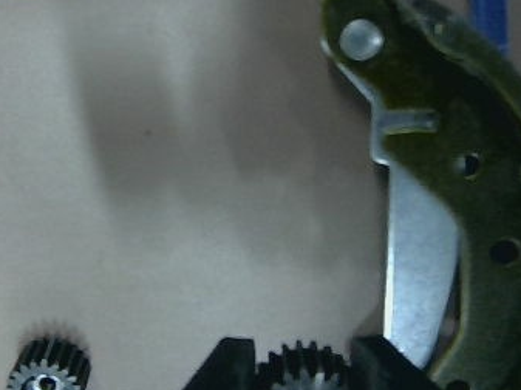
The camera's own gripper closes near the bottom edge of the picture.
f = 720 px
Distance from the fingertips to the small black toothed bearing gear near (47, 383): 8.7 cm.
